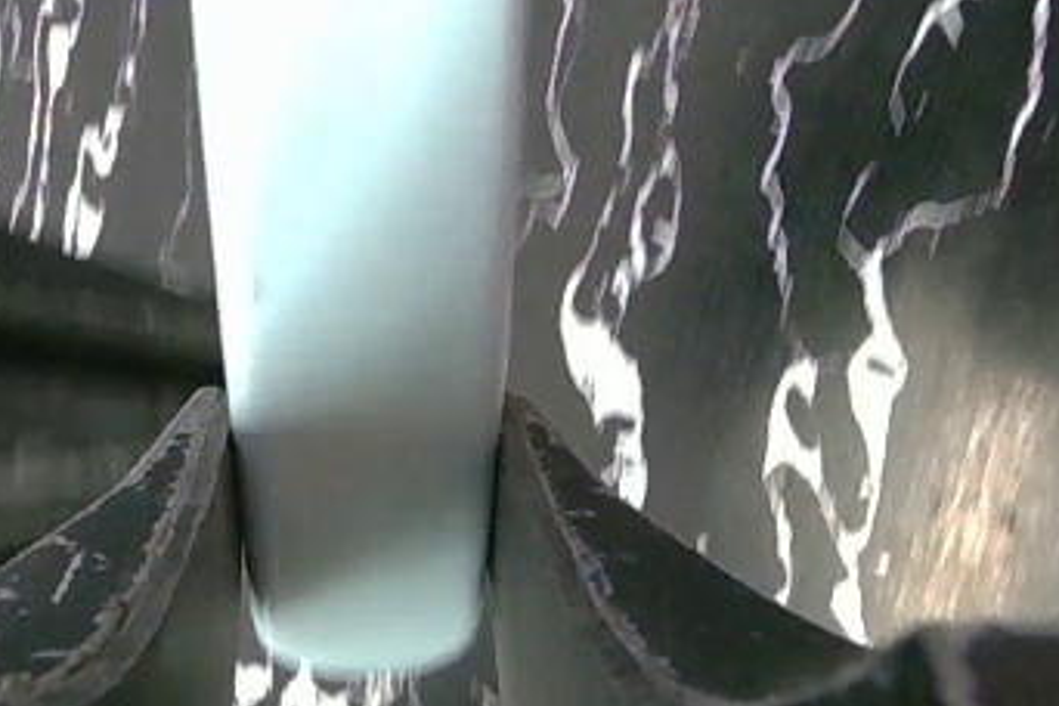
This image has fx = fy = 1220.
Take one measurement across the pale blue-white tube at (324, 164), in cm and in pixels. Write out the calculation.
Actual size: about 2.7 cm
Edges: (205, 164), (518, 164)
Size in pixels = 518 - 205 = 313 px
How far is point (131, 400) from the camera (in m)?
0.169
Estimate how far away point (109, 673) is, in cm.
7.2
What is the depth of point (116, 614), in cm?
8.2
